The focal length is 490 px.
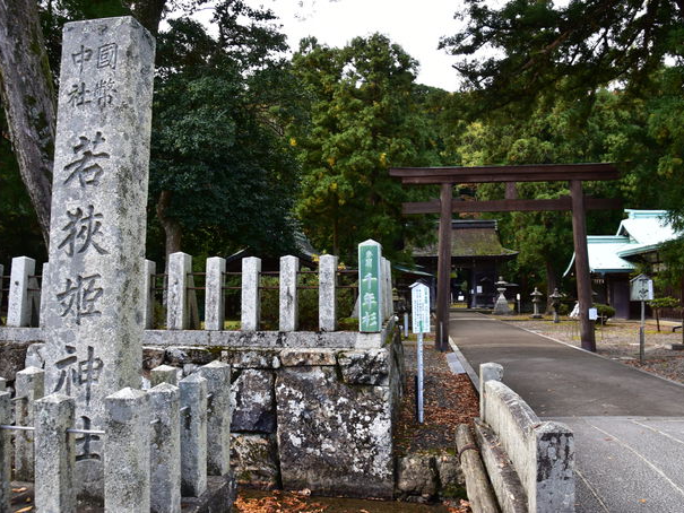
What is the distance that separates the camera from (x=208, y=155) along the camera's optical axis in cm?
1307

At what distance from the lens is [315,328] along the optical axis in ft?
20.8

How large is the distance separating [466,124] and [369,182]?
732 cm

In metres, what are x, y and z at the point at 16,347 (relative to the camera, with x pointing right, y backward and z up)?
(-3.98, -6.02, -1.11)

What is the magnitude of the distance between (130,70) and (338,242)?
18395 millimetres

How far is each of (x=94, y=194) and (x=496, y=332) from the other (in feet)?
51.8

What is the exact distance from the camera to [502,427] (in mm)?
4365

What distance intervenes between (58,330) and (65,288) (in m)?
0.29

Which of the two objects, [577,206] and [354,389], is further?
[577,206]

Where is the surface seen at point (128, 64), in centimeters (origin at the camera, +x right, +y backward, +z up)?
(-149, -343, 133)

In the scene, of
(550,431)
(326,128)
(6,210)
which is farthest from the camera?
(326,128)

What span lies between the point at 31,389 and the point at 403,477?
3.87m

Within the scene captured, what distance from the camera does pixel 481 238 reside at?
33.2m

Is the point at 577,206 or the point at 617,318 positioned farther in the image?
the point at 617,318

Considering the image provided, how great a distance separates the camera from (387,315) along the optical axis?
7.78m

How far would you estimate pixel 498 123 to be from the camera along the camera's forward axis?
13.0 metres

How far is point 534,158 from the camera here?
26299mm

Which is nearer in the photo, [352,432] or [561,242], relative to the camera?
[352,432]

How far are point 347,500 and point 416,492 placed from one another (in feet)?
2.50

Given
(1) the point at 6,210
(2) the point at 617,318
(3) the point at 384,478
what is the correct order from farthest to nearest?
(2) the point at 617,318 → (1) the point at 6,210 → (3) the point at 384,478

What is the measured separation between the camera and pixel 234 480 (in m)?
3.62

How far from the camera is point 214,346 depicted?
5.79m

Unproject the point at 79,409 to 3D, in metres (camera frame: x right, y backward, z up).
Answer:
(-1.77, -3.32, -1.03)
